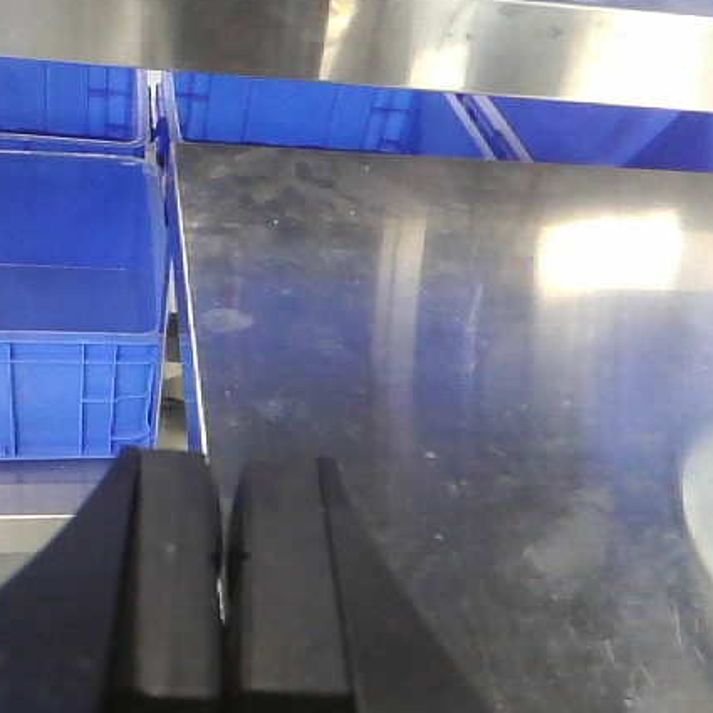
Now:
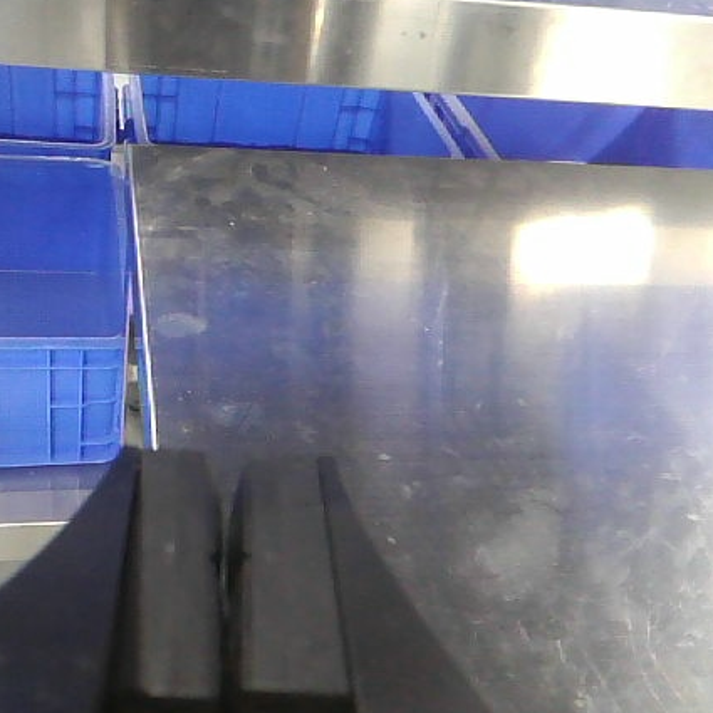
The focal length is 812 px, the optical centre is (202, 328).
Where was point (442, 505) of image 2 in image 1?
[488, 504]
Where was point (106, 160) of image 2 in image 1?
[140, 158]
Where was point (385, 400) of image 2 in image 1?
[430, 399]
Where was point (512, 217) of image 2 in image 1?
[555, 219]
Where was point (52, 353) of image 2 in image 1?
[86, 347]
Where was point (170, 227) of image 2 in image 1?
[214, 224]
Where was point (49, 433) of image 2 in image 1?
[81, 427]
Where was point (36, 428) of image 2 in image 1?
[68, 422]
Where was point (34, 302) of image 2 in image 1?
[65, 297]
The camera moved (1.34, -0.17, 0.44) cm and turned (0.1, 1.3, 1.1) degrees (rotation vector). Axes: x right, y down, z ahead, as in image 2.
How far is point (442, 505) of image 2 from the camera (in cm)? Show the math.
Match in image 1: (488, 504)
Lens distortion: small
With the camera's turn undone = (488, 504) rotated by (-0.1, -1.3, -1.1) degrees = (471, 499)
Shift in x = 471 - 442 = 29 px
Pixels from centre = 471 - 202 = 269 px
Depth = (focal length * move right - pixels from centre * move ahead) / shift = (812 * 1.34 - 269 * 0.44) / 29 = (1088.08 - 118.36) / 29 = 969.72 / 29 = 33.4 cm
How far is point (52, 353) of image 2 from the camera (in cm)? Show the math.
Match in image 1: (86, 347)
Lens distortion: small
With the camera's turn undone = (86, 347) rotated by (-0.1, -1.3, -1.1) degrees = (68, 351)
Shift in x = 68 - 52 = 16 px
Pixels from centre = 68 - 202 = -134 px
Depth = (focal length * move right - pixels from centre * move ahead) / shift = (812 * 1.34 - (-134) * 0.44) / 16 = (1088.08 - (-58.96)) / 16 = 1147.04 / 16 = 71.7 cm
